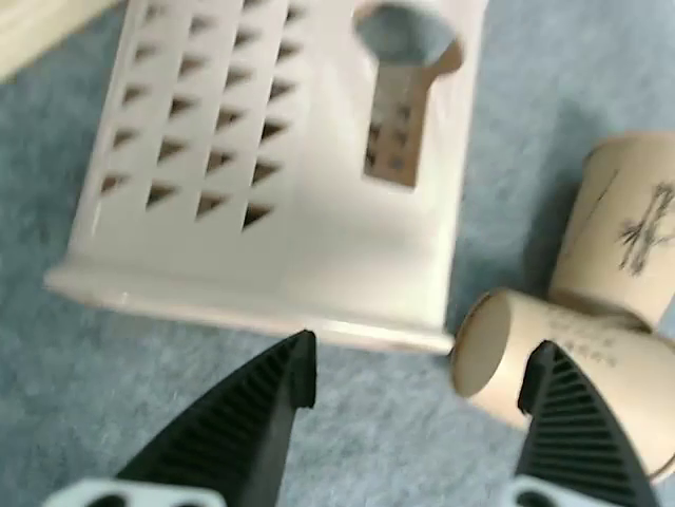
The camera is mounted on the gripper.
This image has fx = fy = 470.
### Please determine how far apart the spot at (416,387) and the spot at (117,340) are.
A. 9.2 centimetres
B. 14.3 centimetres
B. 14.3 centimetres

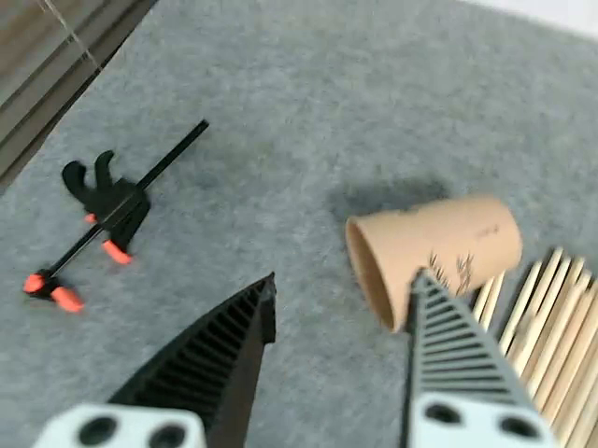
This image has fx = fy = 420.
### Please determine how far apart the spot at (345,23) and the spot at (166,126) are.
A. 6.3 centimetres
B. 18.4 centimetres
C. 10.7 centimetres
B. 18.4 centimetres

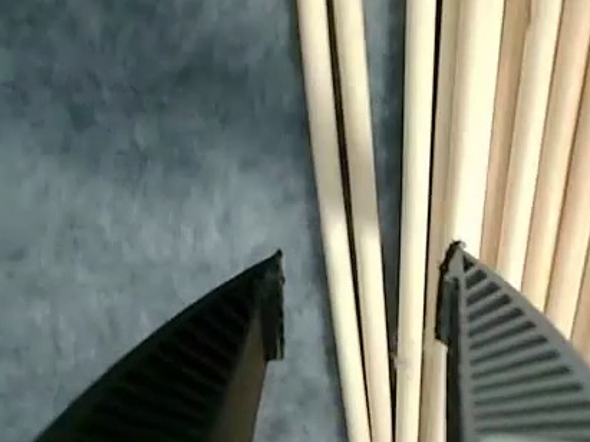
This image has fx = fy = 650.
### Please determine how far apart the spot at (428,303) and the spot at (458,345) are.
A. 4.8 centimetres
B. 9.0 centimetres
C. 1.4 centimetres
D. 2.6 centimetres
A. 4.8 centimetres

